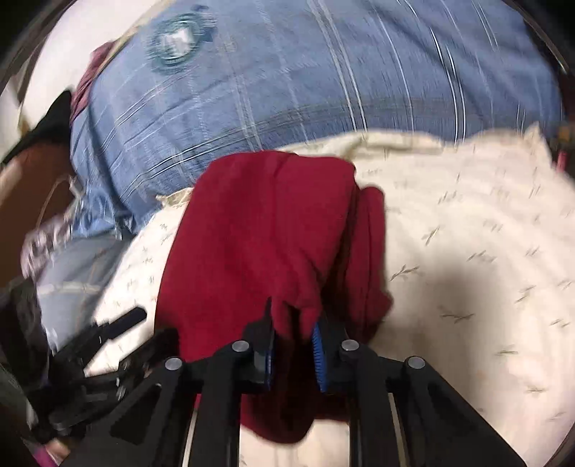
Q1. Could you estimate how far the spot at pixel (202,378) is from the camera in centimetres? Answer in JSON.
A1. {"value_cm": 6.7}

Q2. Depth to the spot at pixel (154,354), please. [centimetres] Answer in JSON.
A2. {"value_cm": 12.5}

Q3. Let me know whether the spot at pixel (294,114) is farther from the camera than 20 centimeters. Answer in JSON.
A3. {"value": true}

